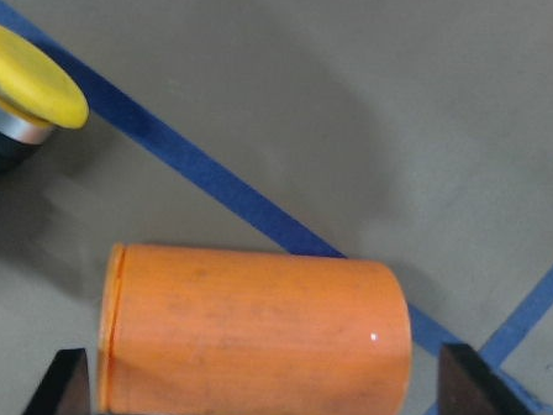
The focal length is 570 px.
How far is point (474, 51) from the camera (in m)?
0.18
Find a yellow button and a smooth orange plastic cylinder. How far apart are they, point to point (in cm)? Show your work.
Yellow button: pixel (17, 71), depth ≈ 14.2 cm
Smooth orange plastic cylinder: pixel (212, 334), depth ≈ 14.5 cm
Difference in the image plane ≈ 8.2 cm
Depth difference = 14.5 - 14.2 = 0.3 cm
Total distance = √(difference in the image plane² + depth difference²) = √(8.2² + 0.3²) = 8.2 cm
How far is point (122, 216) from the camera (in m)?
0.18
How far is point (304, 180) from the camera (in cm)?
18.4
